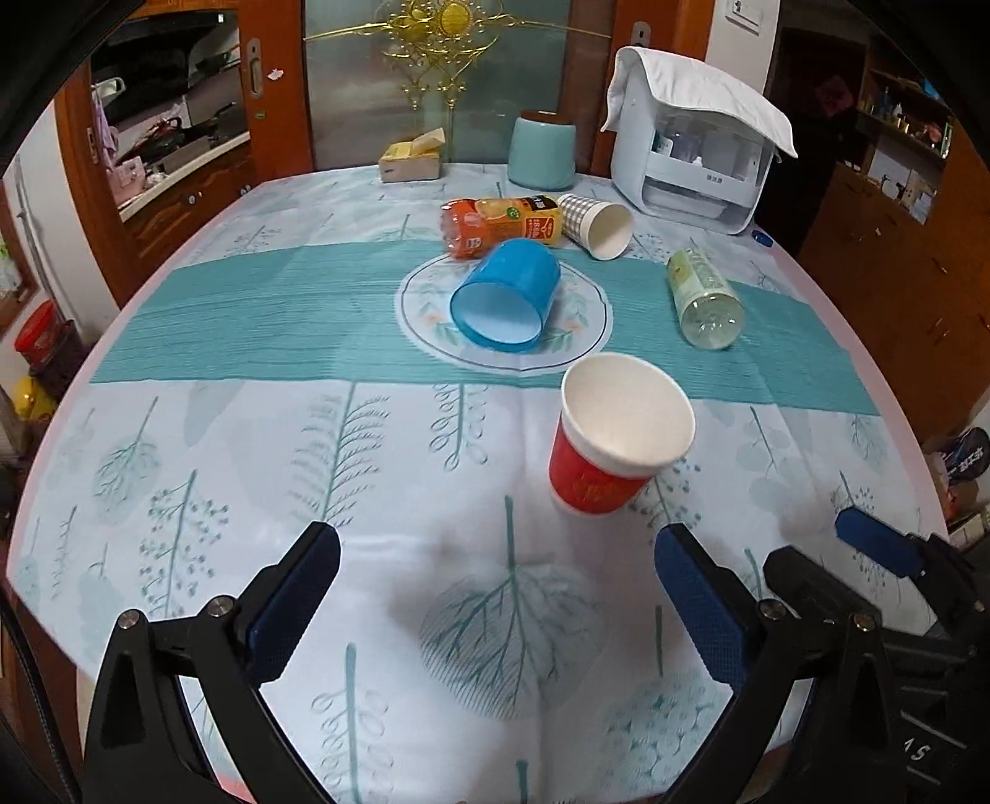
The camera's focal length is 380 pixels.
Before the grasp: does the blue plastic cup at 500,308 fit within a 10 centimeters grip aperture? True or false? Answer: True
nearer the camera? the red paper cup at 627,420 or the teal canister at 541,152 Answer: The red paper cup is closest.
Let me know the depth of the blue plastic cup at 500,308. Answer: 27.2 centimeters from the camera.
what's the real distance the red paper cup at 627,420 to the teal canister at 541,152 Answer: ~52.2 centimeters
